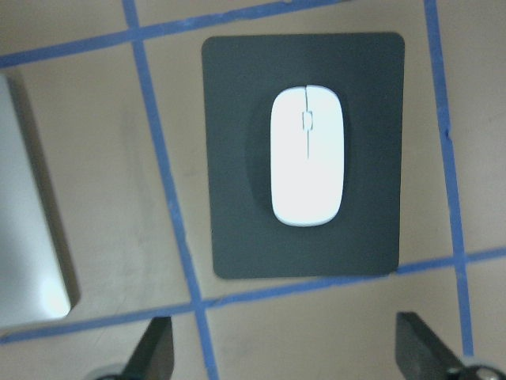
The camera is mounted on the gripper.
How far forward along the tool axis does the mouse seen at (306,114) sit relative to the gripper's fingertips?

13.4 cm in the pointing direction.

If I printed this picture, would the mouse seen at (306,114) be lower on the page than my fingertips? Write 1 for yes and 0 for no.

0.

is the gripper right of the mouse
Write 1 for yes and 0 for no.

0

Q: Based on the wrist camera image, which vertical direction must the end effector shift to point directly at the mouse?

Move the hand up.

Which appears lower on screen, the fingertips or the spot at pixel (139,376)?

The spot at pixel (139,376) is lower in the camera image.

